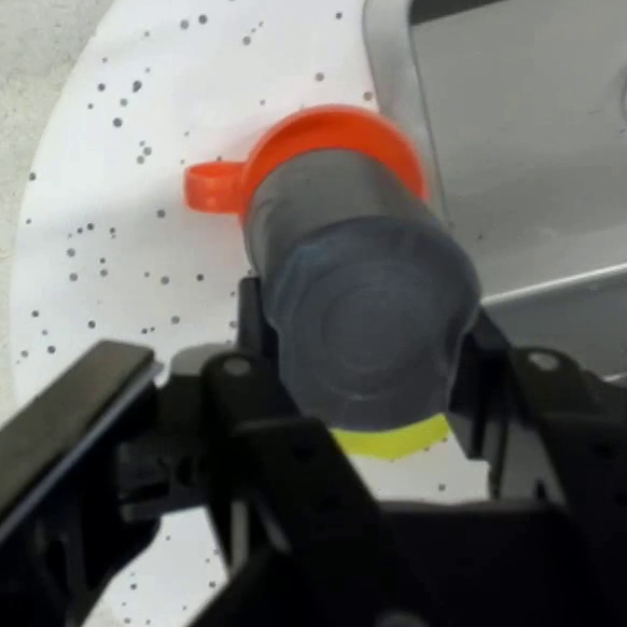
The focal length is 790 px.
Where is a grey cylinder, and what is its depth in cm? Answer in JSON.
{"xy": [360, 262], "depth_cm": 14.7}
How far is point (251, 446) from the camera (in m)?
0.098
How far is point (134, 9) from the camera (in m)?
0.267
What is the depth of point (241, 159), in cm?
28.0
